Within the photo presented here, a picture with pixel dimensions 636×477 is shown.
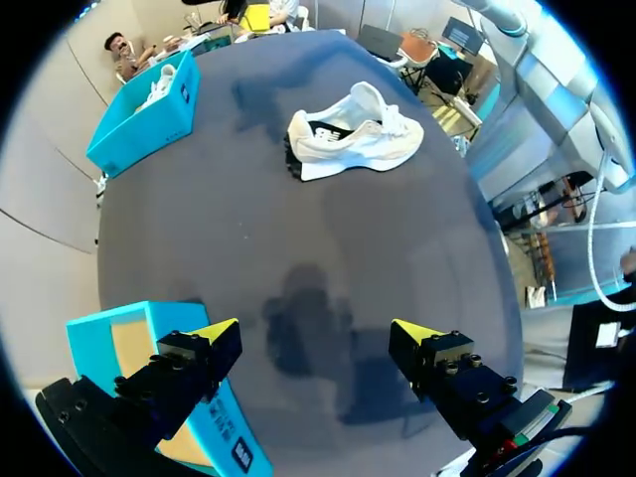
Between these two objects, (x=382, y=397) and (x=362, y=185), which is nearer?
(x=382, y=397)

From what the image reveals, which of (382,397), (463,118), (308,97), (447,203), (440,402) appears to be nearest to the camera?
(440,402)

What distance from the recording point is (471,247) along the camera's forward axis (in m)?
0.350

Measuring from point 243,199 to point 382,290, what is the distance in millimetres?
287

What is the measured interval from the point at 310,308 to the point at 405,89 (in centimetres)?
66.5

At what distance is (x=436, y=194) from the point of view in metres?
0.378

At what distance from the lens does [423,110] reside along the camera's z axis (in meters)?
0.453

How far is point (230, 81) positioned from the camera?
1.543 feet

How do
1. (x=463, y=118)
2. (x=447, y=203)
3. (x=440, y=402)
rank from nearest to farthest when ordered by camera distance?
(x=440, y=402) → (x=447, y=203) → (x=463, y=118)

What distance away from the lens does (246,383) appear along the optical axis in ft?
0.904

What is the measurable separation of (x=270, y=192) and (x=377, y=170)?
209 mm

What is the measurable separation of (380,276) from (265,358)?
0.227m

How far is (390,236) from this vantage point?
0.350 m

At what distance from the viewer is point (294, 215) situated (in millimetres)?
354

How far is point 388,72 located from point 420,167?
43.6cm

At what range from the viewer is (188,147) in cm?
39.4

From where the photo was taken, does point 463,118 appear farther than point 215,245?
Yes

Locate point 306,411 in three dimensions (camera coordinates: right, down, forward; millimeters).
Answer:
(-16, 279, 266)

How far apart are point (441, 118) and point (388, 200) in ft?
6.375

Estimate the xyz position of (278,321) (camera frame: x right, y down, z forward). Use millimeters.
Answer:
(-58, 121, 308)

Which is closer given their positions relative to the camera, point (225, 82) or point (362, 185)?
point (362, 185)

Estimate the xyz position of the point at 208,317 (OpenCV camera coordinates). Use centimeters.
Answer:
(-18.0, 12.4, 30.2)

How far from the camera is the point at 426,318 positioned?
12.33 inches
